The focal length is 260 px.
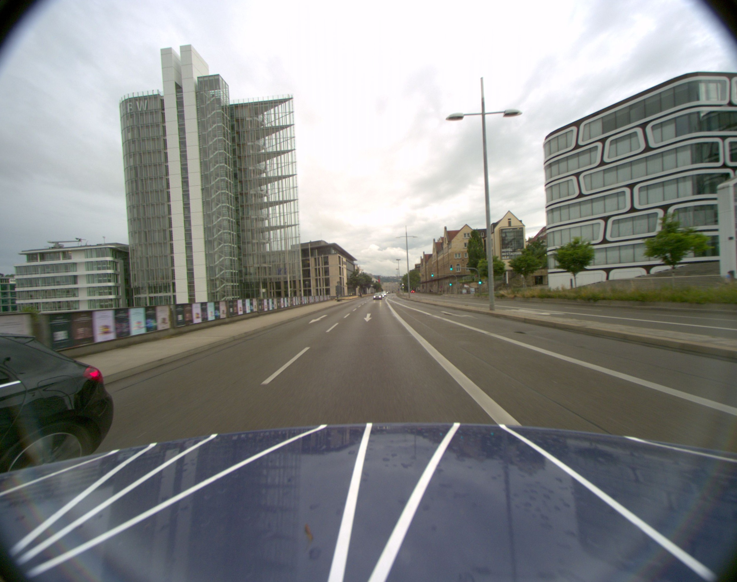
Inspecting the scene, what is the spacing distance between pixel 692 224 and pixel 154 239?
107 meters

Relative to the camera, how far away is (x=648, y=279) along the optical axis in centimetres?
3040

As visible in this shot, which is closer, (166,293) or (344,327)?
(344,327)

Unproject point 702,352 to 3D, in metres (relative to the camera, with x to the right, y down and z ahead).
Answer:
(7.28, 1.29, 5.66)

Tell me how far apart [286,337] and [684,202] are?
152ft

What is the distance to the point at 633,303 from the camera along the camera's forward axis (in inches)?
729

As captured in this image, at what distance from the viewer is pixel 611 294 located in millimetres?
20699

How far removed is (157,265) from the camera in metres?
73.8

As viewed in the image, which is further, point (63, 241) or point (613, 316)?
point (63, 241)

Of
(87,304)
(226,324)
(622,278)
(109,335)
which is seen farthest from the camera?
(87,304)

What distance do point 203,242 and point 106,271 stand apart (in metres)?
30.8

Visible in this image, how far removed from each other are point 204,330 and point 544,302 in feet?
98.2

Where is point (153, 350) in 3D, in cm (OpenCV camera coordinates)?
(-653, 172, 781)

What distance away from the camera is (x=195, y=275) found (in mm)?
71920

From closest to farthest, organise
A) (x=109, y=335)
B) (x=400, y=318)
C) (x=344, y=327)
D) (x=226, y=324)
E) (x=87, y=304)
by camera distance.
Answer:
(x=109, y=335), (x=344, y=327), (x=226, y=324), (x=400, y=318), (x=87, y=304)

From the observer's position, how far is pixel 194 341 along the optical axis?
9.31 metres

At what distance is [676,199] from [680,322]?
3145 cm

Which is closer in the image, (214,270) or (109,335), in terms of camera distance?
(109,335)

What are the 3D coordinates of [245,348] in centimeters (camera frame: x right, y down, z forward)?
(-399, 174, 830)

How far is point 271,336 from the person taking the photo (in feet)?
35.0

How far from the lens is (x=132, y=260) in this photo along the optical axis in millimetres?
75607

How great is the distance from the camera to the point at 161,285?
2861 inches

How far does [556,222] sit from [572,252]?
1903 centimetres
